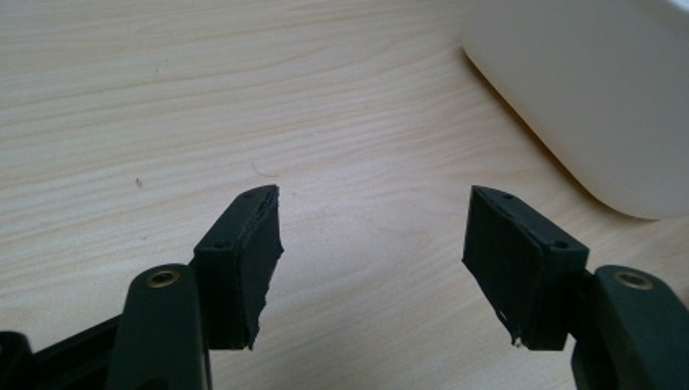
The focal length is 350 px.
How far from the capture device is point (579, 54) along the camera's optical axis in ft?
0.510

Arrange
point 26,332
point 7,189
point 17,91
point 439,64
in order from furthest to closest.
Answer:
point 439,64 > point 17,91 > point 7,189 > point 26,332

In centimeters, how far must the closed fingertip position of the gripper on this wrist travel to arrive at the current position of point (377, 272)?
4.3

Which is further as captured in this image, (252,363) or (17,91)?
(17,91)

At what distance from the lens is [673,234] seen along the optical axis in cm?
17.5

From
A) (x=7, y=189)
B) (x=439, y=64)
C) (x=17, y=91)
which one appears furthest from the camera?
(x=439, y=64)

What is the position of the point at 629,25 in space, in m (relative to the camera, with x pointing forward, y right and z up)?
(0.133, 0.108, 0.065)

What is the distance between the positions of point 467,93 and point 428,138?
0.166 feet

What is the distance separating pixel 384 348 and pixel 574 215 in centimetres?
11.9

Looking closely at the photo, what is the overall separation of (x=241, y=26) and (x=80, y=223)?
6.08 inches

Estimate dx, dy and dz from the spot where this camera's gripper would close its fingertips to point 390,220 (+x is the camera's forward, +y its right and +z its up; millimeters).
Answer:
(49, 12, -4)

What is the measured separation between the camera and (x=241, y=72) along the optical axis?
0.206 metres

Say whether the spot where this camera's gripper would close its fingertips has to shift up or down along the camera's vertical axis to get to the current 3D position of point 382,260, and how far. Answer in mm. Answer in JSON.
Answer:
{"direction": "down", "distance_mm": 21}

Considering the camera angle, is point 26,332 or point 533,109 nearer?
point 26,332

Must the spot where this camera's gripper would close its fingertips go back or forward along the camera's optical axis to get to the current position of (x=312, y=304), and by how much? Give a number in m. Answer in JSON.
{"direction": "forward", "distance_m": 0.024}

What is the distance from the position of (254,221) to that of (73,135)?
0.150 m

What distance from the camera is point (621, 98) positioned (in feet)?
0.476

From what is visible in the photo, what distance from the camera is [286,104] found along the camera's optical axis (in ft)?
0.642

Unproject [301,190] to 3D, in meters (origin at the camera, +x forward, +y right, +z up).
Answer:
(0.166, -0.020, 0.002)

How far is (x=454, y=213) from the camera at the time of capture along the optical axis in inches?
6.63

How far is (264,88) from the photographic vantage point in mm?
201

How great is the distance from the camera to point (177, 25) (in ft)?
0.735

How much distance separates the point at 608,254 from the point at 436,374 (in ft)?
0.344

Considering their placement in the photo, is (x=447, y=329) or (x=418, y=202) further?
(x=418, y=202)

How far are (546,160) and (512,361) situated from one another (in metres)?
0.113

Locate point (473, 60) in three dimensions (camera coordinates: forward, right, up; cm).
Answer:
(21.9, 8.0, 8.4)

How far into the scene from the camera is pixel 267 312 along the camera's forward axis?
0.134 m
